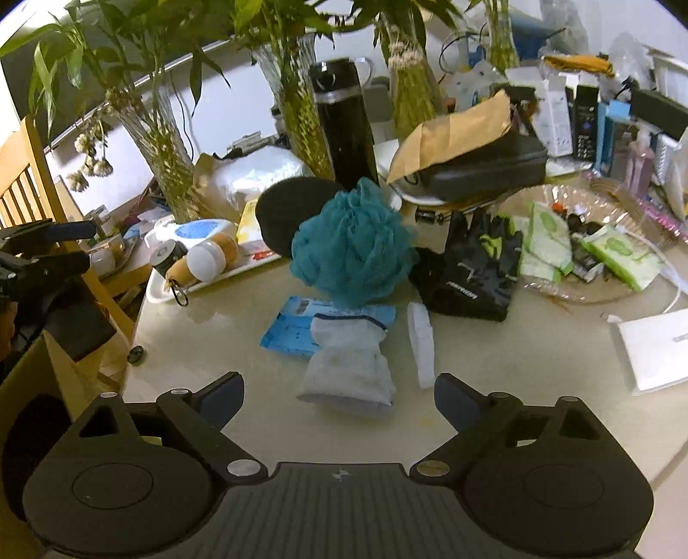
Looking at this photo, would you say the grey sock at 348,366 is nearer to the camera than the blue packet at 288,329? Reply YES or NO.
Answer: YES
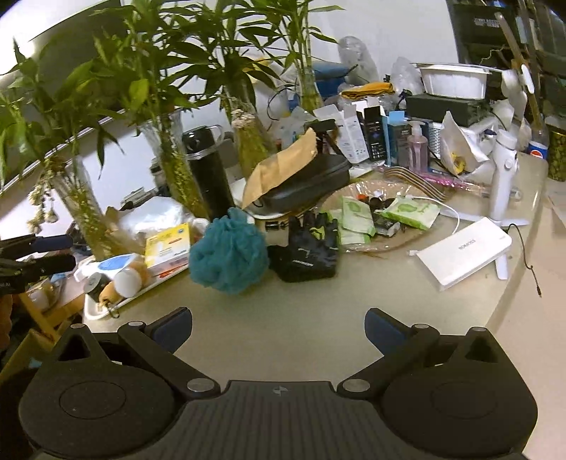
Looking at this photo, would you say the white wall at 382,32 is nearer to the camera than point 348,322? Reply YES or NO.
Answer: NO
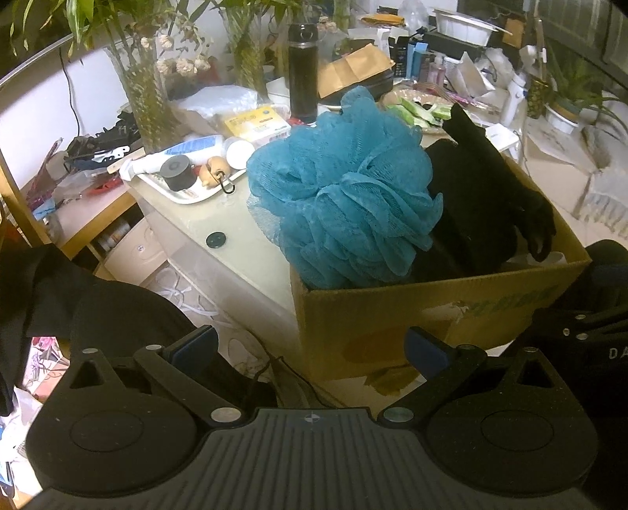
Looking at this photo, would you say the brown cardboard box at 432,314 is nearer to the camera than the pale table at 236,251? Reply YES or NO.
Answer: YES
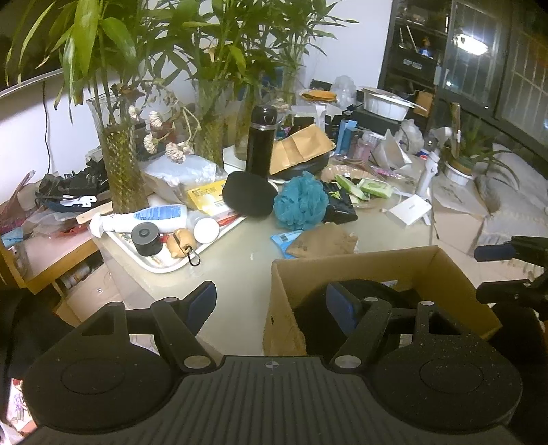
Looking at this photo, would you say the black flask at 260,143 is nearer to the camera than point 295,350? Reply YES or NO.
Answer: NO
